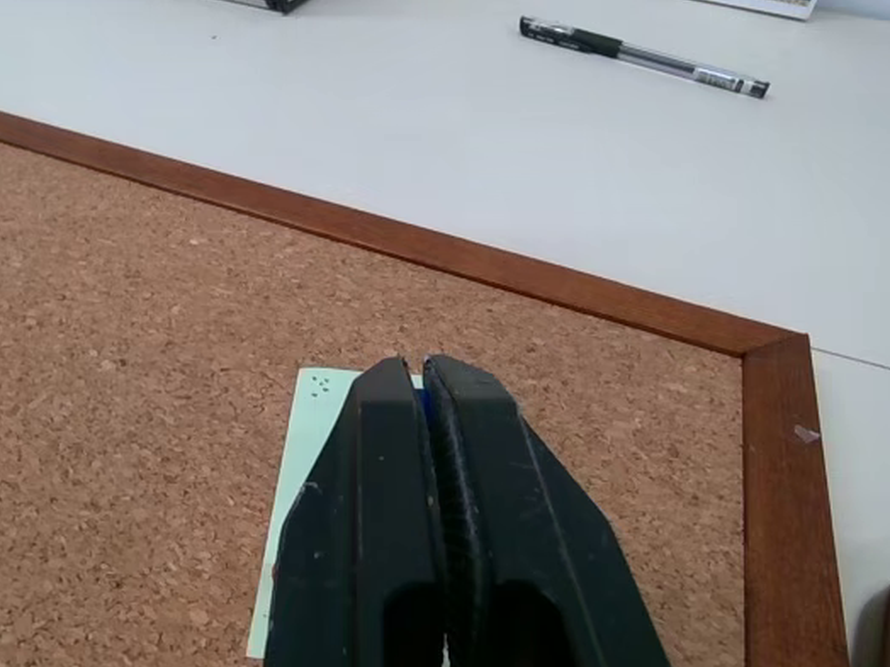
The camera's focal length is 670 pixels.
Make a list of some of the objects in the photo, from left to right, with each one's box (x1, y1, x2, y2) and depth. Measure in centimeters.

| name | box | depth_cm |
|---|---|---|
| light green paper card | [246, 368, 360, 659] | 17.3 |
| black pen | [520, 17, 769, 98] | 39.6 |

